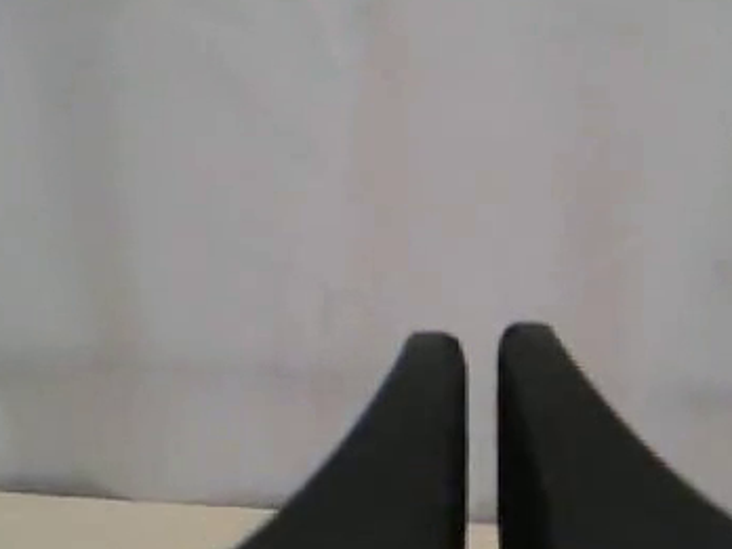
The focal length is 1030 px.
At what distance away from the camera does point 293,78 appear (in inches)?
27.16

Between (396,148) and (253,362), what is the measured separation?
195mm

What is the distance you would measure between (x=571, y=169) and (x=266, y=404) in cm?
28.4

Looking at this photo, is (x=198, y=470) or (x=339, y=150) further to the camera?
(x=198, y=470)

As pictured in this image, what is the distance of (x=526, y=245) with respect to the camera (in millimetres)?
709

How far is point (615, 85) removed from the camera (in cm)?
66.1

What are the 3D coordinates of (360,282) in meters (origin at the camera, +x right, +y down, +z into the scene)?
(-0.004, 0.006, 0.737)

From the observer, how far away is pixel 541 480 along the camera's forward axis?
3.36 inches

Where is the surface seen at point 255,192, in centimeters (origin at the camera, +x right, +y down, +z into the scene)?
(-7.6, -5.7, 72.3)

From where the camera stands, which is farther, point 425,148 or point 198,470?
point 198,470

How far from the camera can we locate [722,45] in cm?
64.3

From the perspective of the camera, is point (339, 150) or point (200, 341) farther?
point (200, 341)

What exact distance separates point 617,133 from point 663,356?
0.165 metres

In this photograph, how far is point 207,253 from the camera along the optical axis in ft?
2.444

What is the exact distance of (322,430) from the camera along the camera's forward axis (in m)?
0.785

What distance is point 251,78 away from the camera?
694 mm

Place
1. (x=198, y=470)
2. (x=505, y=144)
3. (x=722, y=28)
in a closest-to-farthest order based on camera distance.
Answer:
(x=722, y=28) → (x=505, y=144) → (x=198, y=470)

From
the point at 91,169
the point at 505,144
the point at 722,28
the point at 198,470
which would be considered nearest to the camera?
the point at 722,28

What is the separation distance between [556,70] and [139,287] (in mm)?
333

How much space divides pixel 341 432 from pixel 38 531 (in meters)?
0.222

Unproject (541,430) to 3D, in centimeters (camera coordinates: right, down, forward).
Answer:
(1.5, 1.3, 9.2)

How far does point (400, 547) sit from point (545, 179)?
2.080 ft

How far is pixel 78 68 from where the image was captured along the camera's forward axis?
0.708 m
